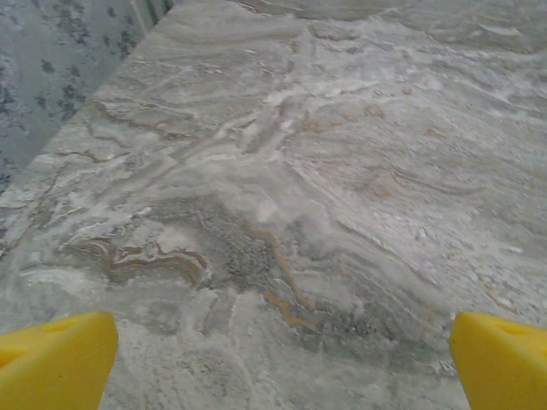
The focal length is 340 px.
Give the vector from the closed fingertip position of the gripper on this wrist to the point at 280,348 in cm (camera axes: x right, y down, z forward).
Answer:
(0.0, 2.6, 5.0)

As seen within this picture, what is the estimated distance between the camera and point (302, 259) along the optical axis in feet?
0.553

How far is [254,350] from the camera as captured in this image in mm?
144

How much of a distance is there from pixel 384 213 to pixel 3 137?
30.4cm

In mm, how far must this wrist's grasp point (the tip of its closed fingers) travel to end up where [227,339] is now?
64

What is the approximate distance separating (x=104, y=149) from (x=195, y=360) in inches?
6.66

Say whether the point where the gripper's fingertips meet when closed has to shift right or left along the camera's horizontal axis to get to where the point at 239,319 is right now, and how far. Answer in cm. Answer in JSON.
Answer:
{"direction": "left", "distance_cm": 1.9}

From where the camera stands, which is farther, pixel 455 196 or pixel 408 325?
pixel 455 196

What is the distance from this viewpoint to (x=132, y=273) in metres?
0.173

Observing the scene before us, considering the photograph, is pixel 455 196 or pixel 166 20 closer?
pixel 455 196

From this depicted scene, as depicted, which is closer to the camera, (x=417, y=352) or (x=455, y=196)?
(x=417, y=352)

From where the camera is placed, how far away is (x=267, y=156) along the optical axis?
217 mm

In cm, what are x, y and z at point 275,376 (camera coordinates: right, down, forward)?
(-0.1, 7.0, 13.7)

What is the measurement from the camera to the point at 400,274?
158mm

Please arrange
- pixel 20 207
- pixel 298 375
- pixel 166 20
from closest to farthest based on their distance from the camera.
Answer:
1. pixel 298 375
2. pixel 20 207
3. pixel 166 20

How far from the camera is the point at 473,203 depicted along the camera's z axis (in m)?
0.178

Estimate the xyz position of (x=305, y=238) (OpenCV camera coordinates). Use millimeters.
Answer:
(15, 17, 175)

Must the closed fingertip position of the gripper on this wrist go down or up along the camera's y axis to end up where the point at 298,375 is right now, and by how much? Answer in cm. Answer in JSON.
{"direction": "down", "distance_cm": 3.4}

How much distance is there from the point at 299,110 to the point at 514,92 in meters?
0.150

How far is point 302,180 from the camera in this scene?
0.658 ft

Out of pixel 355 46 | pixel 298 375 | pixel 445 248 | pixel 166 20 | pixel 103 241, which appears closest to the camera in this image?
pixel 298 375

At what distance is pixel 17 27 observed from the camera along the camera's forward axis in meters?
0.271

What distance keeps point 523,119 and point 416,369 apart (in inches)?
7.02

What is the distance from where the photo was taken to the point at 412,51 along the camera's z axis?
10.85 inches

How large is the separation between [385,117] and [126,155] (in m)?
0.181

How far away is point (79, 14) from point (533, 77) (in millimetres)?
402

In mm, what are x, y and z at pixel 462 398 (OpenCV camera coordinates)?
(70, 73, 125)
